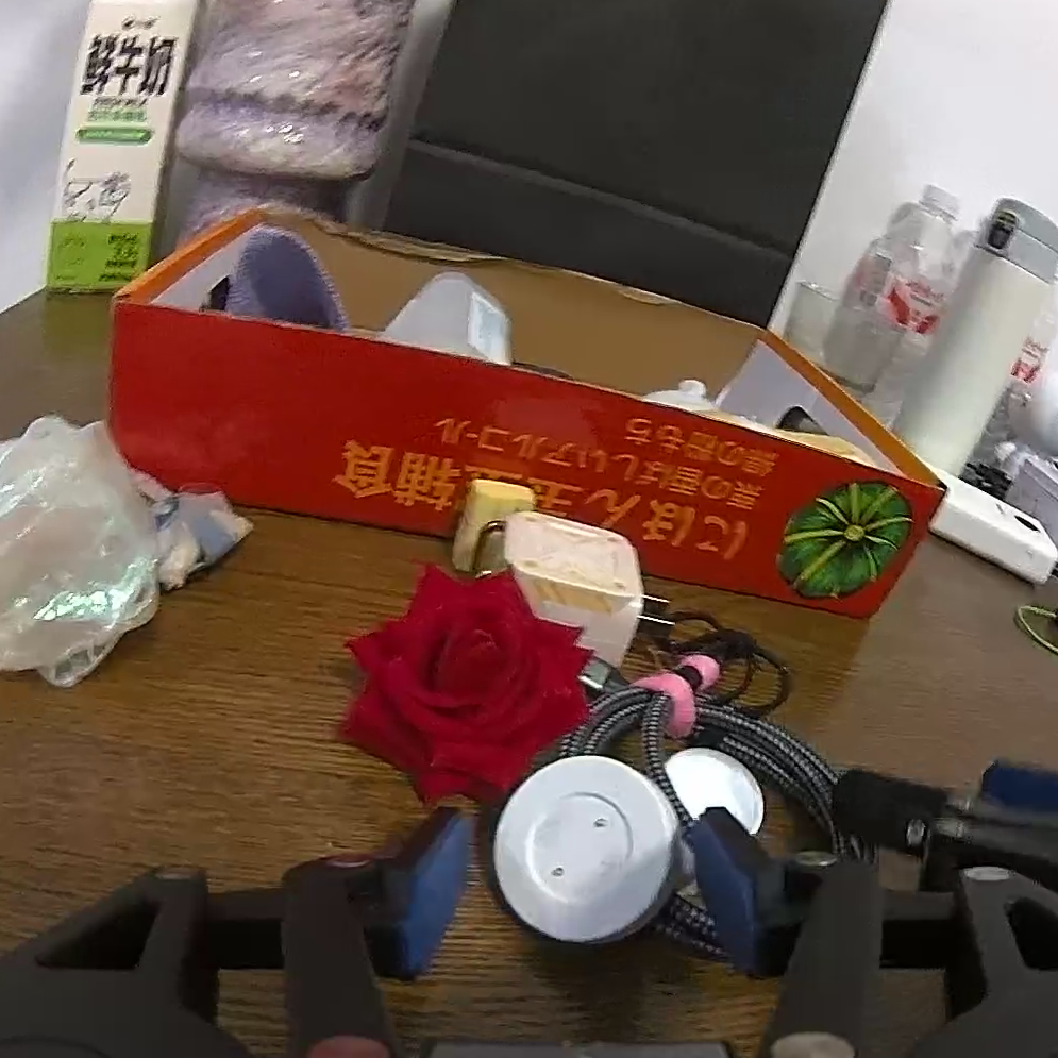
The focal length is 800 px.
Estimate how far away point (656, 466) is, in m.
0.281
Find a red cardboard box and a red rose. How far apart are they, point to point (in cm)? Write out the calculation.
Red cardboard box: at (298, 418), depth: about 24.8 cm
Red rose: at (469, 691), depth: about 18.6 cm
Gap in the image plane: about 10.9 cm
Depth gap = 24.8 - 18.6 = 6.2 cm
Total distance = sqrt(gap in the image plane^2 + depth gap^2) = sqrt(10.9^2 + 6.2^2) = 12.5 cm
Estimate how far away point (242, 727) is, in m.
0.189
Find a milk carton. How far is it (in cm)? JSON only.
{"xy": [132, 63], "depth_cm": 33.5}
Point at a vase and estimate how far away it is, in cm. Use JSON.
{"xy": [285, 101], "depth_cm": 35.4}
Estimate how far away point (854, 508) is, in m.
0.306
